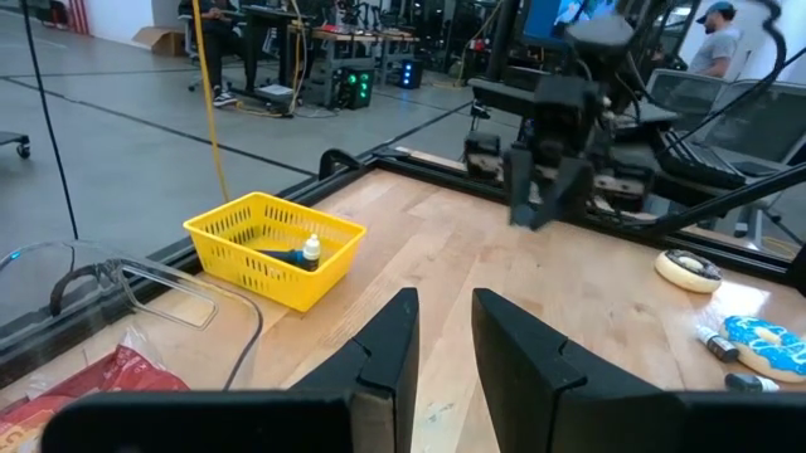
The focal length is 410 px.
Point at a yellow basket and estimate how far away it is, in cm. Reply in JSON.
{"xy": [258, 222], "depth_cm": 48.7}
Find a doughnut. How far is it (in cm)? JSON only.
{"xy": [771, 346], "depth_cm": 42.2}
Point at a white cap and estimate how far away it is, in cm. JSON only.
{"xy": [311, 251], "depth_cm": 42.9}
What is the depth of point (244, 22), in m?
3.768
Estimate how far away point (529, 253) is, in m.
0.586
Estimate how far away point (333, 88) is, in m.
4.641
